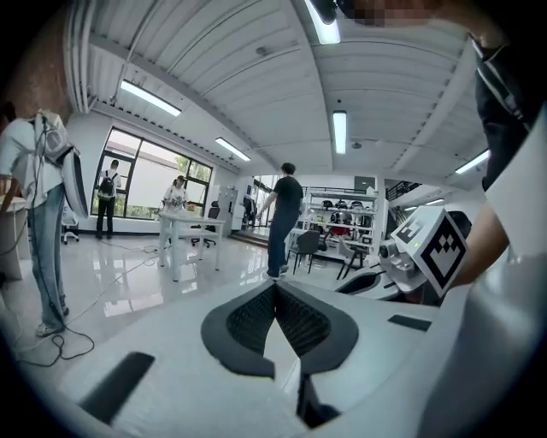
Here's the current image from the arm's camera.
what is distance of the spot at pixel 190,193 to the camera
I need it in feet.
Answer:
13.1 feet
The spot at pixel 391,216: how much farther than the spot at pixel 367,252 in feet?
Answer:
9.6 feet
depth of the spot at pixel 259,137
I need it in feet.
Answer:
9.6 feet
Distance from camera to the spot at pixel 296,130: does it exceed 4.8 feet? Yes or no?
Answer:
Yes
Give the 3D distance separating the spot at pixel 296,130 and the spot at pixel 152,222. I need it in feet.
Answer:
14.4 feet
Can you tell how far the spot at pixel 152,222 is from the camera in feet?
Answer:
9.3 feet
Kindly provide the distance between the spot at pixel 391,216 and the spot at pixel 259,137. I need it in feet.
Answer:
27.6 feet
